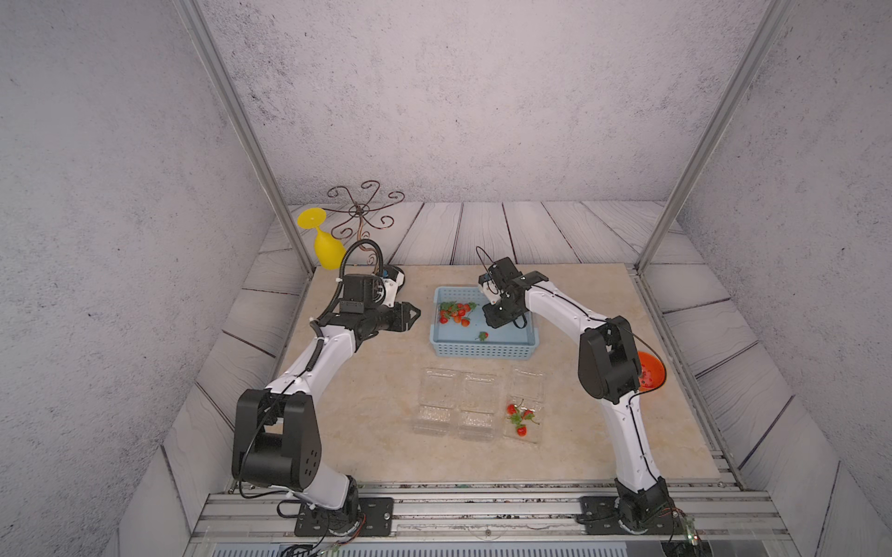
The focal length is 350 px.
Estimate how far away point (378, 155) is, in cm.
96.9
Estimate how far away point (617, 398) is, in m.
0.611
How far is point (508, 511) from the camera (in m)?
0.761
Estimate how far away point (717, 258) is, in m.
0.921
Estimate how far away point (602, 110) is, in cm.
87.9
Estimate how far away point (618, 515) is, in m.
0.737
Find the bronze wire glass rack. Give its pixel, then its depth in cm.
(361, 211), 93.9 cm
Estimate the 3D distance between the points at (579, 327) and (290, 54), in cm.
85.0
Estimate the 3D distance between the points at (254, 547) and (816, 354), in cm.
116.7
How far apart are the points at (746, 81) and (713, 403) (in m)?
0.786
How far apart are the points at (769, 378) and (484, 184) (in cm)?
83.5
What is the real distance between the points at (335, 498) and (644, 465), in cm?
55.5
